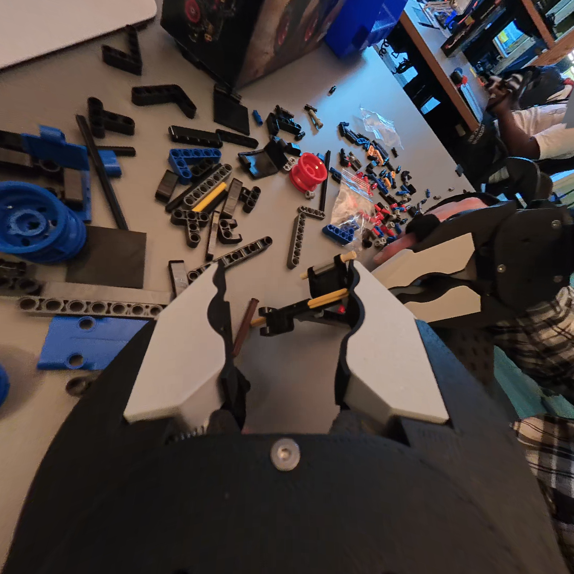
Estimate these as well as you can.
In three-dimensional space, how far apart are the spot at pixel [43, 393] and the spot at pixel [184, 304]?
roughly 7.3 cm
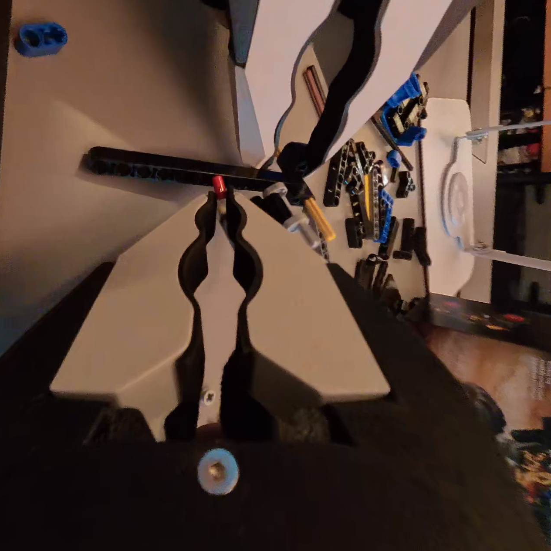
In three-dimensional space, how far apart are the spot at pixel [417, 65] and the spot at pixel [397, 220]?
roughly 19.0 cm
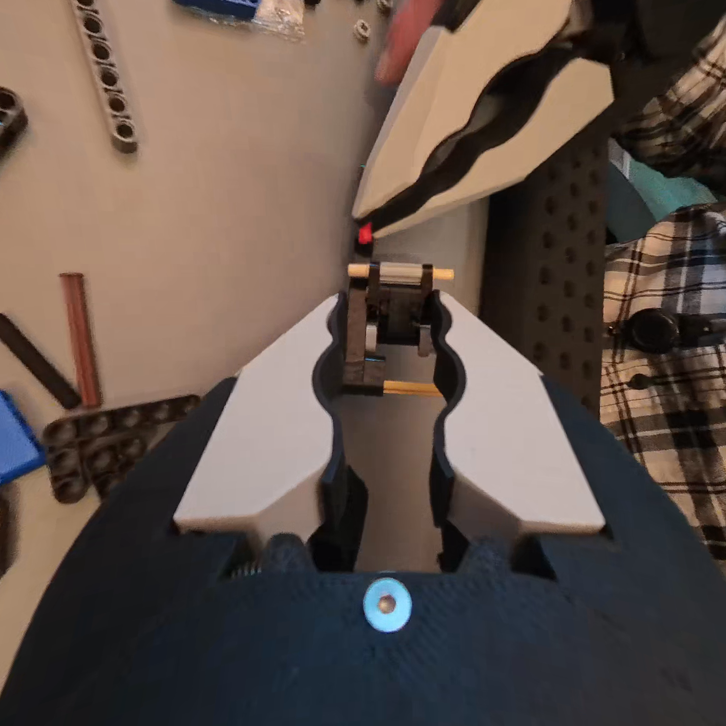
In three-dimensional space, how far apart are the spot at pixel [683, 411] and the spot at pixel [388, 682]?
roughly 27.9 cm
